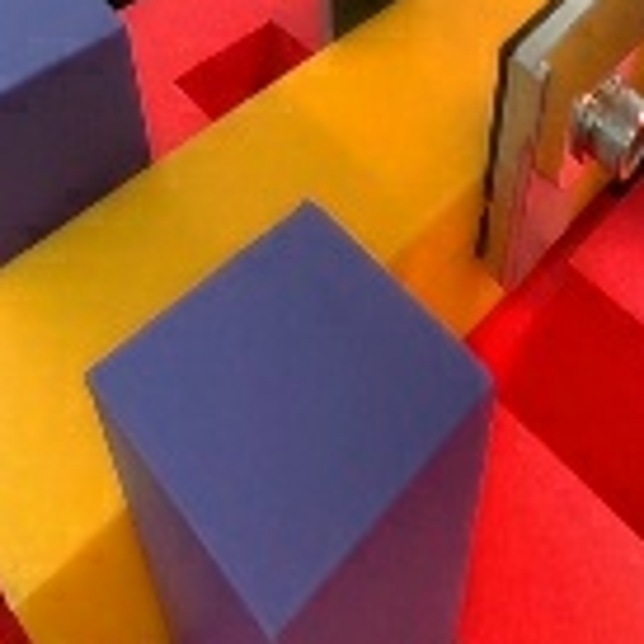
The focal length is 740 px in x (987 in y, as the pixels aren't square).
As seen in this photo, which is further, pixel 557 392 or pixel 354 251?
pixel 557 392

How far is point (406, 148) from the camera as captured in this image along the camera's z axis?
0.408 ft

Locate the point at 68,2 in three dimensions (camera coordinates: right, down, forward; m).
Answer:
(-0.037, -0.036, 0.112)

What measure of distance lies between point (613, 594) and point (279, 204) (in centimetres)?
7.4

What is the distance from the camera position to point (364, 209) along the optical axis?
0.117 metres

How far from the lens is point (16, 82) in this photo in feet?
0.337

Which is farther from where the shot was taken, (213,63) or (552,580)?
(213,63)

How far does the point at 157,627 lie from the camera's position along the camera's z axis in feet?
0.352

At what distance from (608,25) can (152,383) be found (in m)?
0.075

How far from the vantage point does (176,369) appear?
78 millimetres

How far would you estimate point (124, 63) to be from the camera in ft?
0.366

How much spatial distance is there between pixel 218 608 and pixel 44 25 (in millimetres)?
70

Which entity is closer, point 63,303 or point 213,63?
point 63,303

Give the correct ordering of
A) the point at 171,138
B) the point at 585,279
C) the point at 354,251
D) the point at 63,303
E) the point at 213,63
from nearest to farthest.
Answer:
the point at 354,251 → the point at 63,303 → the point at 585,279 → the point at 171,138 → the point at 213,63

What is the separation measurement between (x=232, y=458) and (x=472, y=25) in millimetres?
96

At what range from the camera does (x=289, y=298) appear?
8.3cm

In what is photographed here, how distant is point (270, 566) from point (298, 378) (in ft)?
0.052

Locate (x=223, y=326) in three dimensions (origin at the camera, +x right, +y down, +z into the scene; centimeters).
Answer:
(-1.0, 0.0, 8.1)

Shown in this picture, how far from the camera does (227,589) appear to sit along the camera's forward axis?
0.226ft

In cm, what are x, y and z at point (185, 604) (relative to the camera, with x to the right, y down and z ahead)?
(-1.6, 2.5, 8.8)

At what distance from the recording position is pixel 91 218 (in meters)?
0.117

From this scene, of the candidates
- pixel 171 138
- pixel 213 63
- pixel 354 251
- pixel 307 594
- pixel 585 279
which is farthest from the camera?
pixel 213 63
